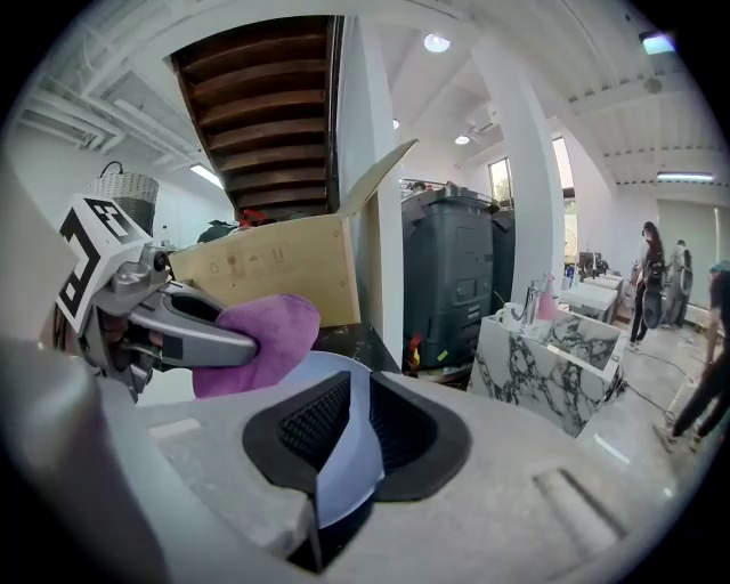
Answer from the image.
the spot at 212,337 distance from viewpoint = 10.3 cm
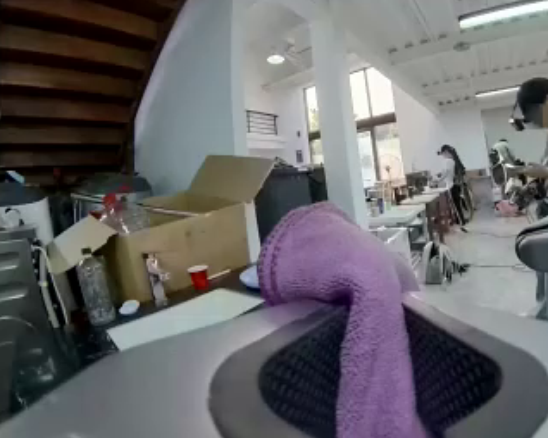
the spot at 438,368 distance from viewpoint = 7.1 cm
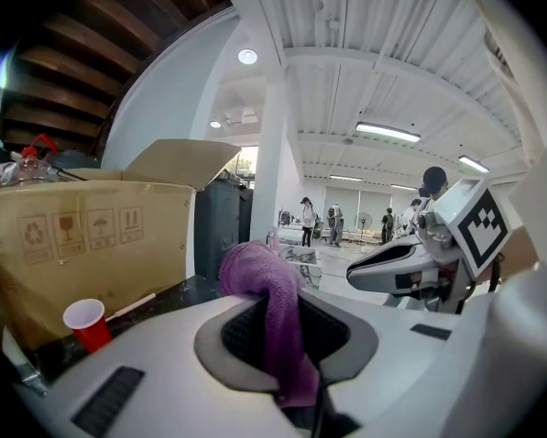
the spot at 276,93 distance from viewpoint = 128.9 cm
